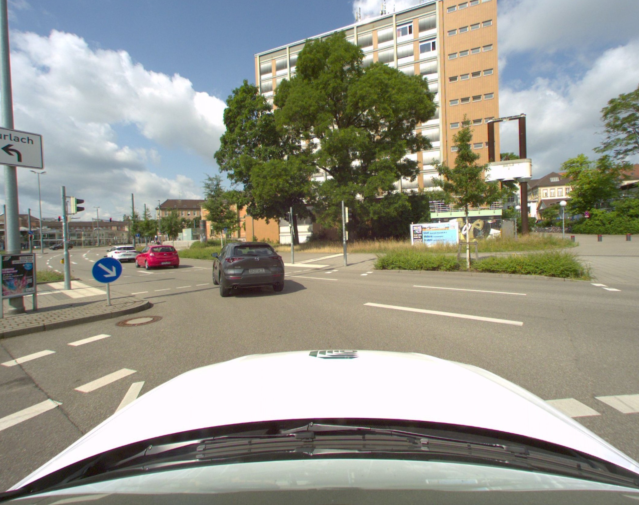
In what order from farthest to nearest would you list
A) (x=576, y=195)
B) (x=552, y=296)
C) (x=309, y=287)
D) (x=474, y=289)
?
(x=576, y=195), (x=309, y=287), (x=474, y=289), (x=552, y=296)

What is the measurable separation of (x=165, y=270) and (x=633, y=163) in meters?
52.7

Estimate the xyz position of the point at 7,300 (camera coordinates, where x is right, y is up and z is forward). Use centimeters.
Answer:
(-902, -135, 893)

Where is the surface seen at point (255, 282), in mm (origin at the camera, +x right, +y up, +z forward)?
(-1651, -755, 7766)

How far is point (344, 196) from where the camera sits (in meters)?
23.3

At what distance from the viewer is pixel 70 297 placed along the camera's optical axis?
8.95 metres

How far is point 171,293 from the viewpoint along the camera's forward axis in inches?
363

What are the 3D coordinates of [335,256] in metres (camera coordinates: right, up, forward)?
(1.19, -0.24, 21.10)

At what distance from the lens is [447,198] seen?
12.0 meters

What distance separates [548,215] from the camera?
53.3m

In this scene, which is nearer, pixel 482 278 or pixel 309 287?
pixel 309 287

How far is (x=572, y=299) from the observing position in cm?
665

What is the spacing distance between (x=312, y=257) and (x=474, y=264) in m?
11.7

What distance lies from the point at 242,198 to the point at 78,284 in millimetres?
17992

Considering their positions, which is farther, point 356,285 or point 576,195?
point 576,195

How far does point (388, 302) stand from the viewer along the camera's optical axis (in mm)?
6902

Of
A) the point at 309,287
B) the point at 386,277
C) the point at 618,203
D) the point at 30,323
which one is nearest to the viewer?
the point at 30,323

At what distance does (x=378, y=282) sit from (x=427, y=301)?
11.1 feet

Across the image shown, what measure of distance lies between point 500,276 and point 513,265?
2.03ft

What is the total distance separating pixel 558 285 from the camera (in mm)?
8425

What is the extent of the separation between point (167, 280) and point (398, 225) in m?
22.7

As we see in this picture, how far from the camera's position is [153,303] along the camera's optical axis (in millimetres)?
7796

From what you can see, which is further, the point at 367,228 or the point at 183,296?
the point at 367,228
